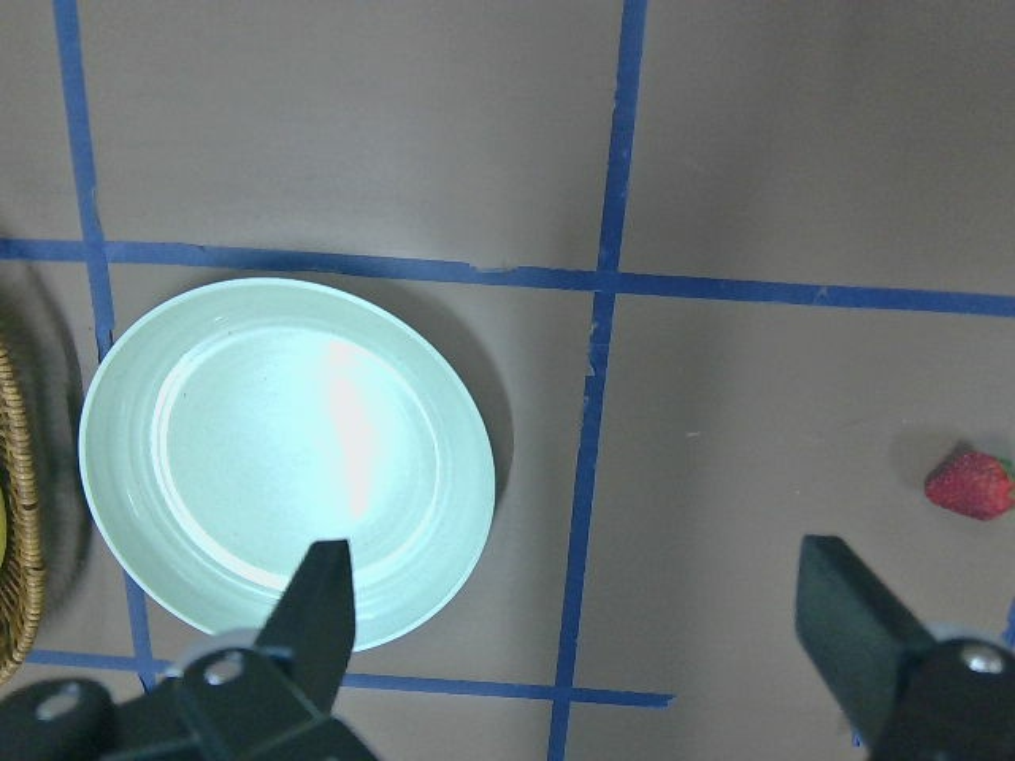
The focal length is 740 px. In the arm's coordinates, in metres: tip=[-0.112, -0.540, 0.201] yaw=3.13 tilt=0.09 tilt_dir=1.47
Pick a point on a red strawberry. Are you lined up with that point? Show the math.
Red strawberry: at (971, 484)
Spot straight below the gripper: (556, 335)
Offset right in the picture ≈ 0.193 m
Offset up in the picture ≈ -0.069 m
Picture right, in the arm's axes = (cos(yaw), sin(yaw)) = (cos(3.13), sin(3.13)) = (-1.000, 0.012)
Picture up, in the arm's axes = (-sin(yaw), cos(yaw)) = (-0.012, -1.000)
Move = offset right × picture right + offset up × picture up = 0.193 × (-1.000, 0.012) + (-0.069) × (-0.012, -1.000) = (-0.192, 0.071) m
Target = tip + move = (-0.112, -0.540) + (-0.192, 0.071) = (-0.304, -0.469) m
Distance to move = √((-0.192)² + 0.071²) = 0.205 m
Lined up (within 0.02 m)? 0.205 ≥ 0.02, so no
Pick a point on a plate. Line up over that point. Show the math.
Plate: at (270, 416)
Spot straight below the gripper: (556, 335)
Offset right in the picture ≈ -0.140 m
Offset up in the picture ≈ -0.038 m
Picture right, in the arm's axes = (cos(yaw), sin(yaw)) = (cos(3.13), sin(3.13)) = (-1.000, 0.012)
Picture up, in the arm's axes = (-sin(yaw), cos(yaw)) = (-0.012, -1.000)
Move = offset right × picture right + offset up × picture up = -0.140 × (-1.000, 0.012) + (-0.038) × (-0.012, -1.000) = (0.140, 0.036) m
Target = tip + move = (-0.112, -0.540) + (0.140, 0.036) = (0.028, -0.504) m
Distance to move = √(0.140² + 0.036²) = 0.145 m
Lined up already (within 0.02 m)? 0.145 ≥ 0.02, so no
